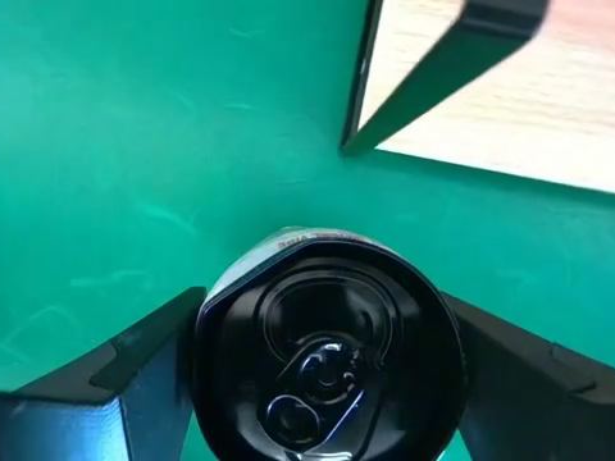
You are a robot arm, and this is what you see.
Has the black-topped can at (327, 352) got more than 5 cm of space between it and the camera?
Yes.
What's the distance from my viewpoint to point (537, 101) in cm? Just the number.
18.8
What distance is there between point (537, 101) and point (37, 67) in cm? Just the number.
25.8
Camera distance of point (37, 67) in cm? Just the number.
22.4
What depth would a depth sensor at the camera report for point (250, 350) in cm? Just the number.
8.7
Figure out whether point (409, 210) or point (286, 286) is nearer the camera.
point (286, 286)
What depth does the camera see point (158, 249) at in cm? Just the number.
23.5
